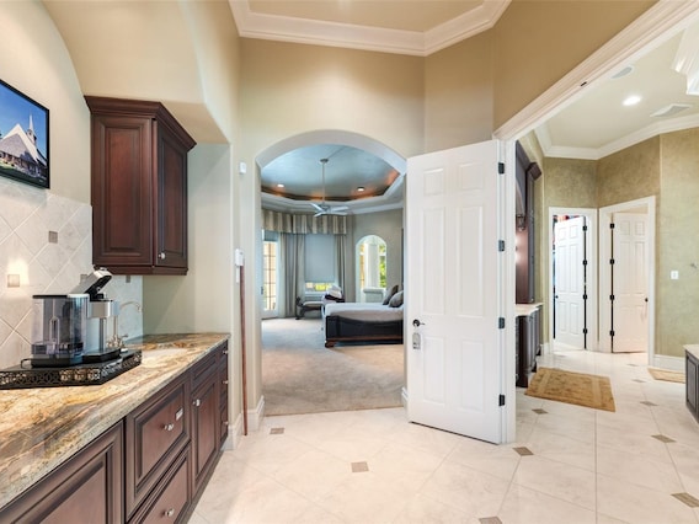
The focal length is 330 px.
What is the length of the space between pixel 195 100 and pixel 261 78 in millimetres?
1098

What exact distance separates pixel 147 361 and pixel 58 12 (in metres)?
1.82

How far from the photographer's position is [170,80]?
200 cm

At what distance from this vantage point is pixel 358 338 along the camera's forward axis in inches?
238

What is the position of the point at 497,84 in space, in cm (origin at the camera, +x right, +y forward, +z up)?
(121, 266, 145)

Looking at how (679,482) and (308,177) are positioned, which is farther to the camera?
(308,177)

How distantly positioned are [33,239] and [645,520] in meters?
3.45

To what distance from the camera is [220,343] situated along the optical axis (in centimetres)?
234

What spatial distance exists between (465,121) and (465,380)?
222 cm

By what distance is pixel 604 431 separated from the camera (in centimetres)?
273

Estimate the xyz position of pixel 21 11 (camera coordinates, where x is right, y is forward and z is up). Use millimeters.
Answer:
(-1508, 1608, 1155)

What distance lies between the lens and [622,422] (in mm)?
2880

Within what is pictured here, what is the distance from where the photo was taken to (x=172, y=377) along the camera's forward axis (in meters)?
1.57

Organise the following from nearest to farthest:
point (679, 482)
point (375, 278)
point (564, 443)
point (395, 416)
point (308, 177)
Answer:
point (679, 482), point (564, 443), point (395, 416), point (308, 177), point (375, 278)

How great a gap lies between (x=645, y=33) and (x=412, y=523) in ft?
8.69

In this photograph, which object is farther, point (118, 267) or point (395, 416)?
point (395, 416)

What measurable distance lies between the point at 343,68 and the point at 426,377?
9.38ft

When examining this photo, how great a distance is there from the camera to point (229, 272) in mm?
2632

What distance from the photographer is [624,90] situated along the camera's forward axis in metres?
3.59

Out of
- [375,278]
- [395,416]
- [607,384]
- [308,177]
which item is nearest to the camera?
[395,416]

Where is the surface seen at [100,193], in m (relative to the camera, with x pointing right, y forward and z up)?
(-1.47, 2.04, 0.40)

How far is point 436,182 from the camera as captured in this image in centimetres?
282

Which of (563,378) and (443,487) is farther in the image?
(563,378)
